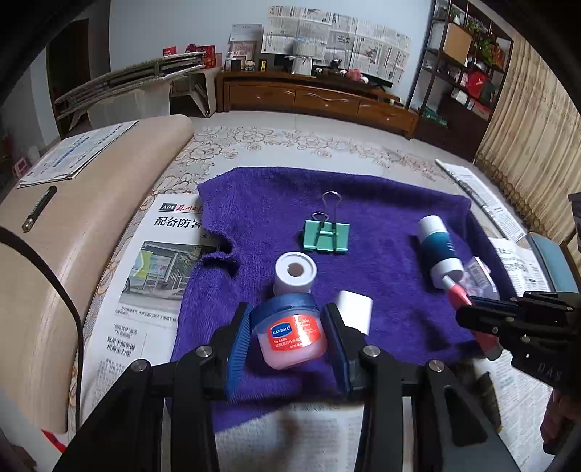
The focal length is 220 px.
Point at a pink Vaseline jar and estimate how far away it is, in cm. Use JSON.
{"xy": [287, 325], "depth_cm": 10.3}
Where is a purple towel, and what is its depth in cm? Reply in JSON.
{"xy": [259, 208], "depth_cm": 22.4}
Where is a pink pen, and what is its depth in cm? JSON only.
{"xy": [458, 298], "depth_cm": 13.5}
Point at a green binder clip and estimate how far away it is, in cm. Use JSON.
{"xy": [323, 235], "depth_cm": 20.0}
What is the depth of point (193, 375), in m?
0.06
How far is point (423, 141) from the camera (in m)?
1.81
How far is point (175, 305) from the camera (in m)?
0.16
